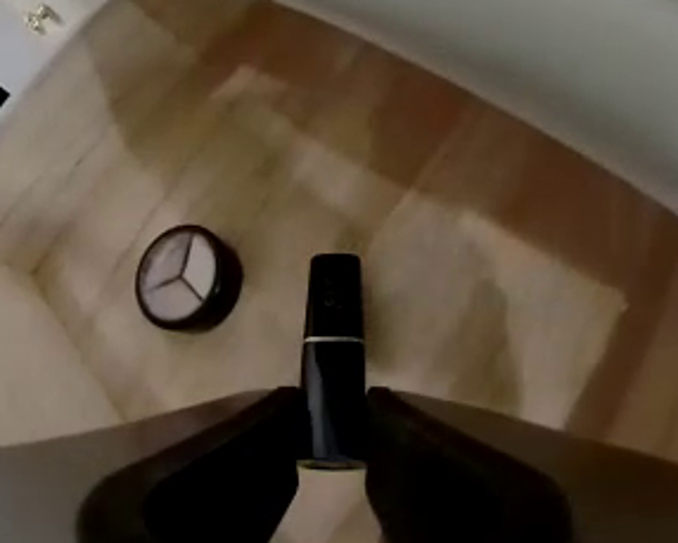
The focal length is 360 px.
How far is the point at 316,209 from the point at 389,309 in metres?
0.058

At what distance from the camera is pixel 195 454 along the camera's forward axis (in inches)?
2.78

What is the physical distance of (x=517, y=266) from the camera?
0.459 ft

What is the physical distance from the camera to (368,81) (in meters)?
0.180

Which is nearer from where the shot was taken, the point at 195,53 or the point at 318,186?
the point at 318,186

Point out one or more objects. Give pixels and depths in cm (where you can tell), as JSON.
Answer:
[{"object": "open drawer", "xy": [527, 245], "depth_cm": 14.1}, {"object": "black makeup tube", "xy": [335, 337]}]

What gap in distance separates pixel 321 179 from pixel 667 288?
0.160 meters

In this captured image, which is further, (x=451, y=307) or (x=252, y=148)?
(x=252, y=148)

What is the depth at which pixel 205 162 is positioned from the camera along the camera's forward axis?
0.189 metres

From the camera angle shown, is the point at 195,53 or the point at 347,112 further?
the point at 195,53

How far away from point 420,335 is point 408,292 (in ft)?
0.059

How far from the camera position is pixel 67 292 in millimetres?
186

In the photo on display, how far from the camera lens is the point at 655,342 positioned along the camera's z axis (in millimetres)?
108

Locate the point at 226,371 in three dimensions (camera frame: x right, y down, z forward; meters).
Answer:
(-0.050, 0.045, 0.155)

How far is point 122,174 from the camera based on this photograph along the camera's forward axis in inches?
7.85

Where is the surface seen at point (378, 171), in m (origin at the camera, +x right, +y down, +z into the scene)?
(0.019, -0.047, 0.165)

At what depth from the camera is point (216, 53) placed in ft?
0.684

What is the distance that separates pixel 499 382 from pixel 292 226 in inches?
4.39
